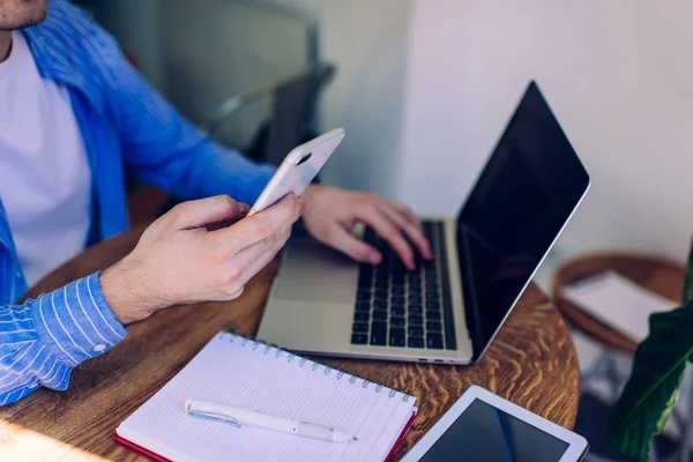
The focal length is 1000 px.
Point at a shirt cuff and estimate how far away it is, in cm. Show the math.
Position in the image: (77, 321)
Edges: (38, 297), (114, 343)
Size in the image = √((114 - 38)² + (343 - 297)²) = 89 px
True size ≈ 7.4 cm
Depth = focal length · true size / size in the image = 1000 · 7.4 / 89 = 83.1 cm
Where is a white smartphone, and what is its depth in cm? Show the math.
Position in the image: (298, 169)
Edges: (248, 215), (342, 128)
Size in the image = √((342 - 248)² + (215 - 128)²) = 128 px
True size ≈ 10.2 cm
Depth = focal length · true size / size in the image = 1000 · 10.2 / 128 = 79.7 cm
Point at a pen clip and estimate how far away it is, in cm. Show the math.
Position in the image: (213, 416)
Edges: (185, 408), (239, 423)
Size in the image = √((239 - 185)² + (423 - 408)²) = 56 px
True size ≈ 4.5 cm
Depth = focal length · true size / size in the image = 1000 · 4.5 / 56 = 80.4 cm
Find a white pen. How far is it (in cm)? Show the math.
Position in the image: (265, 419)
Edges: (184, 405), (357, 438)
Size in the image = √((357 - 184)² + (438 - 405)²) = 176 px
True size ≈ 13.9 cm
Depth = focal length · true size / size in the image = 1000 · 13.9 / 176 = 79.0 cm
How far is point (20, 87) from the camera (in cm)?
103.7
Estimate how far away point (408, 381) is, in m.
0.873
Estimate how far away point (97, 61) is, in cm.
110.1
